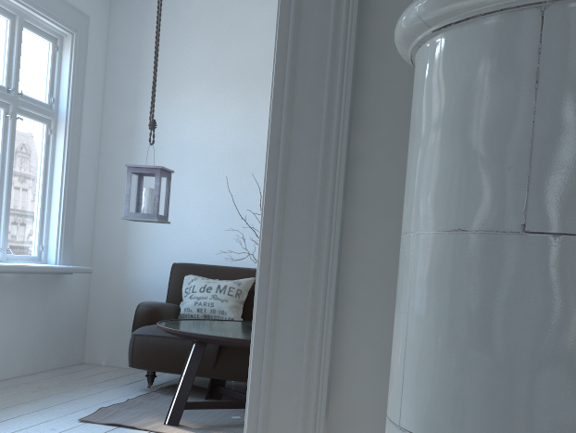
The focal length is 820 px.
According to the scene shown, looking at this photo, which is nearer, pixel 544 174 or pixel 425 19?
pixel 544 174

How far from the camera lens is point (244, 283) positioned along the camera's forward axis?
18.3 feet

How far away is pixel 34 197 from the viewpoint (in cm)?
558

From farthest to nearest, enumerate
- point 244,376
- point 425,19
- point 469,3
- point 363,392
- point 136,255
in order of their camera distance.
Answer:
point 136,255
point 244,376
point 363,392
point 425,19
point 469,3

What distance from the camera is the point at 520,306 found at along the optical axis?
113cm

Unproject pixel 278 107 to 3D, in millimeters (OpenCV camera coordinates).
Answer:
(-22, -236, 1808)

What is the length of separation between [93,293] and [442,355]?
5.33 m

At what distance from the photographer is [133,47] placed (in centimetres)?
631

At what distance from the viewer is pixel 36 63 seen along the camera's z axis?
18.2 ft

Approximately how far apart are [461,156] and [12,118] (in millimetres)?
4470

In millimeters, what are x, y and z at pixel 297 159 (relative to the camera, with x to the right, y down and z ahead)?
(20, -123, 1785)

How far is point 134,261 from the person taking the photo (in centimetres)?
618

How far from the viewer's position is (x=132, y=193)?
475 centimetres

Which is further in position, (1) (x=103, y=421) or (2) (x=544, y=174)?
(1) (x=103, y=421)

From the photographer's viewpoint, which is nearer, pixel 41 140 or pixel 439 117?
pixel 439 117

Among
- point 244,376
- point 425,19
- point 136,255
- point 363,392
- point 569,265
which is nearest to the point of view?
point 569,265

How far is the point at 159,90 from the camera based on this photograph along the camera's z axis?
624 cm

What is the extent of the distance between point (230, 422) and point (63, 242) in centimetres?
205

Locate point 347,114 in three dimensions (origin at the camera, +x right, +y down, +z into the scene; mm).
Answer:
(125, -214, 1761)

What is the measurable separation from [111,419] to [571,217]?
3.50 meters

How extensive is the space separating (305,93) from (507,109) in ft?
2.24

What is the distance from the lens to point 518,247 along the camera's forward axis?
3.75 ft

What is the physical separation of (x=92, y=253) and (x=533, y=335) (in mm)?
5472
